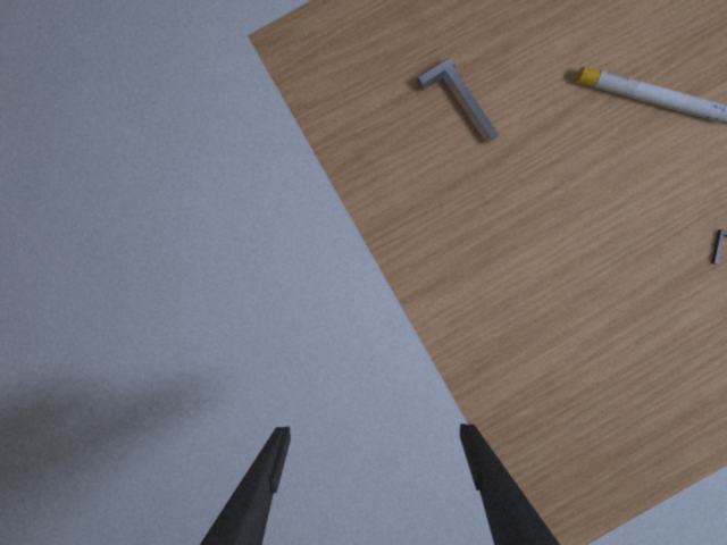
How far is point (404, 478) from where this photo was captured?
0.265 m

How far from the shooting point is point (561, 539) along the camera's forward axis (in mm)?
261

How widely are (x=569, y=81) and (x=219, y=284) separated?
259mm

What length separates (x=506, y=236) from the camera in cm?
27.0

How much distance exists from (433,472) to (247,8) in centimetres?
32.2

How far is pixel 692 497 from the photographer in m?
0.260

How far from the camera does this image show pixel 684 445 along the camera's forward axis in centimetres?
26.2

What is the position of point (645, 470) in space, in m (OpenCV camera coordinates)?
(0.172, 0.121, 0.261)

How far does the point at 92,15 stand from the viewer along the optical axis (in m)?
0.284

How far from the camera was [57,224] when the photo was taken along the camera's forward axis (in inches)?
10.94

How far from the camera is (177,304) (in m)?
0.274

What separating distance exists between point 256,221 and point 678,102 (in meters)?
0.272

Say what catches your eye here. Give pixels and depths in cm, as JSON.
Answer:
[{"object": "hex key", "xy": [460, 94], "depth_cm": 26.8}, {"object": "pen", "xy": [652, 93], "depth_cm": 26.3}]

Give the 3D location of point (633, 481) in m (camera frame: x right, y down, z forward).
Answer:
(0.165, 0.128, 0.261)

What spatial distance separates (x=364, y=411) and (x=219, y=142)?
19.6cm

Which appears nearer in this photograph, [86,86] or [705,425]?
[705,425]
